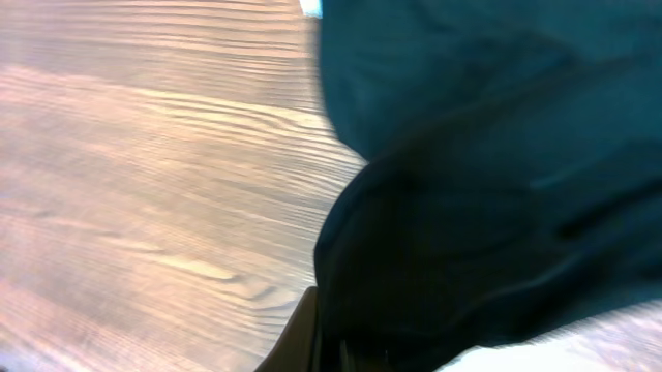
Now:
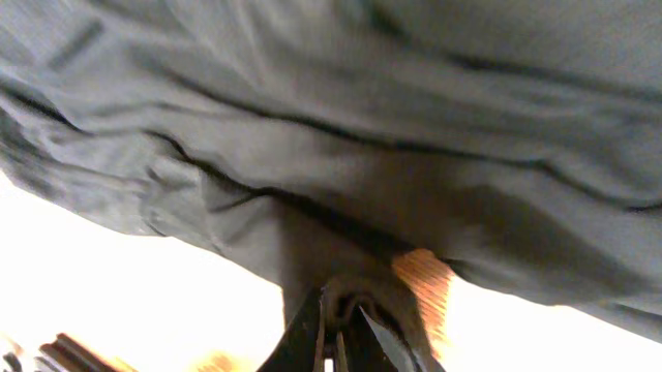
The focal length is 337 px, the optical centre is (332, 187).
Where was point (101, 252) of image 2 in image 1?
[201, 345]
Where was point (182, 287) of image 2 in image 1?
[260, 353]
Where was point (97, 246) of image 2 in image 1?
[198, 341]
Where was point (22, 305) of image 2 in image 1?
out of view
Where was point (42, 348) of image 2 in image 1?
out of view
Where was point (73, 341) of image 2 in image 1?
out of view
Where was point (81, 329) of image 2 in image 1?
out of view
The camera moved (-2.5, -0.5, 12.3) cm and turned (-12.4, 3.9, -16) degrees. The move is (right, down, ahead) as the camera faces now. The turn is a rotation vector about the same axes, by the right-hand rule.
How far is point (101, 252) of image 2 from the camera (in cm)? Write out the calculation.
Same point in image 1: (201, 345)
Lens distortion: small
Corrected for the turn = (201, 345) rotated by (12.4, -3.9, 16) degrees = (155, 225)
Disparity in x = 155 − 101 = 54 px
Pixels from centre = 155 − 332 = -177 px
Depth = (focal length × move right − pixels from centre × move ahead) ÷ disparity = (337 × (-2.5) − (-177) × 12.3) ÷ 54 = (-842.5 − (-2177.1)) ÷ 54 = 1334.6 ÷ 54 = 24.7 cm
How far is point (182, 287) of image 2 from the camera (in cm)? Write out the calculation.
Same point in image 1: (260, 353)
Lens distortion: small
Corrected for the turn = (260, 353) rotated by (12.4, -3.9, 16) degrees = (211, 246)
Disparity in y = 246 − 287 = -41 px
Pixels from centre = 246 − 187 = 59 px
Depth = (focal length × move down − pixels from centre × move ahead) ÷ disparity = (337 × (-0.5) − 59 × 12.3) ÷ (-41) = (-168.5 − 725.7) ÷ (-41) = -894.2 ÷ (-41) = 21.8 cm
